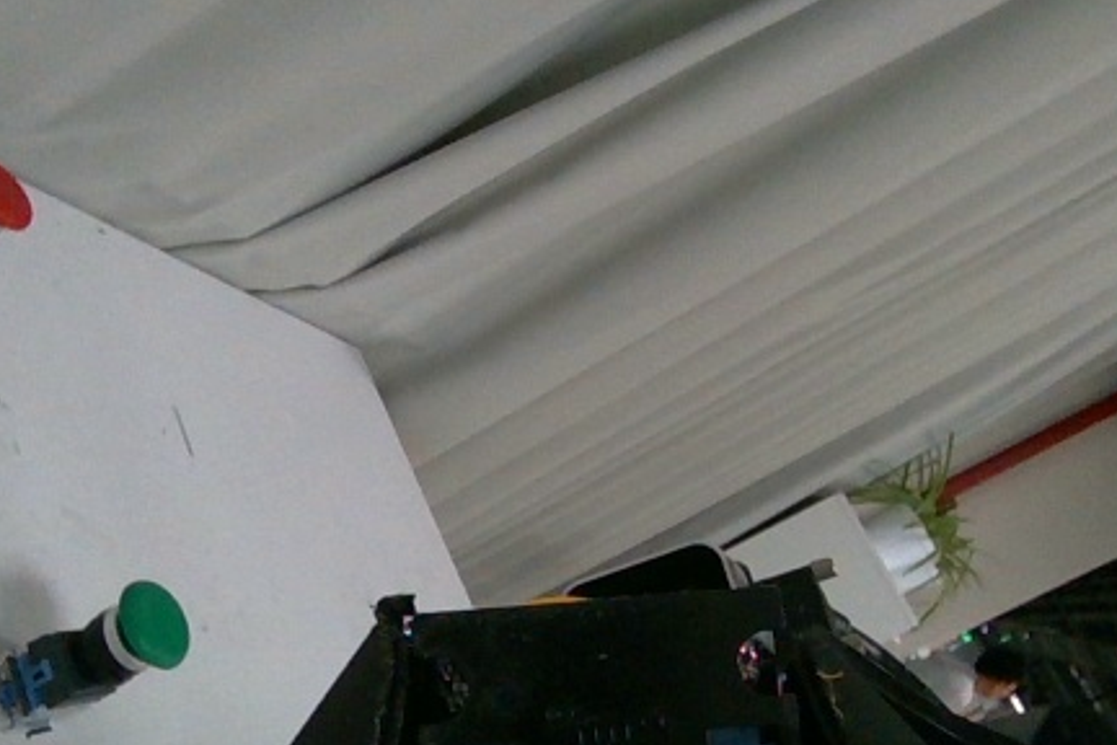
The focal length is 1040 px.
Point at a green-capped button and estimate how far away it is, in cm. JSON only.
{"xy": [156, 632], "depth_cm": 41.5}
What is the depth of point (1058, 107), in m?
1.039
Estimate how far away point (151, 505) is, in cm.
58.8
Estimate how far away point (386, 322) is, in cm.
97.4
